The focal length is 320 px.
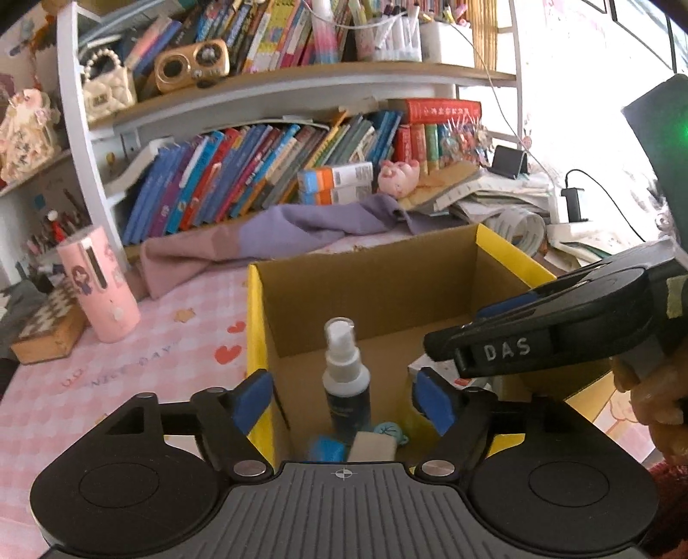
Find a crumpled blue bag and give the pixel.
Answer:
(326, 447)

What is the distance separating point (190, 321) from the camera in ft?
1.386

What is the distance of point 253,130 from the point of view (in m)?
0.572

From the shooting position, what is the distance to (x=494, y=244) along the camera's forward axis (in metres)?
0.298

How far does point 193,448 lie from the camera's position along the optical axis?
0.807 feet

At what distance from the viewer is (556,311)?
0.092 m

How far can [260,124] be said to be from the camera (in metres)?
0.578

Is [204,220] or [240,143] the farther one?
[204,220]

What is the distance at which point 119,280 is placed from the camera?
15.17 inches

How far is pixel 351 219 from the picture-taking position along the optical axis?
60.4 cm

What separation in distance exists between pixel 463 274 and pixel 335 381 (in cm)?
20.9

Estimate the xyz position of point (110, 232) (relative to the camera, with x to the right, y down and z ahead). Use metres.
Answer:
(-0.464, -0.125, 0.501)

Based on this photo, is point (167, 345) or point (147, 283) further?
point (147, 283)

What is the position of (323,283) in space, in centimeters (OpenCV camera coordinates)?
(-2.2, -1.3, 31.0)

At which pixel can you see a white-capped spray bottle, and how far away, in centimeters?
(345,377), 20.9 centimeters

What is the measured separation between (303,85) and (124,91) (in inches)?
14.61

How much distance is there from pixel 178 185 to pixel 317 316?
1.575 feet

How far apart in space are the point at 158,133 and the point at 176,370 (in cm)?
66.8

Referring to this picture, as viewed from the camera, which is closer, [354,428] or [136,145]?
[354,428]
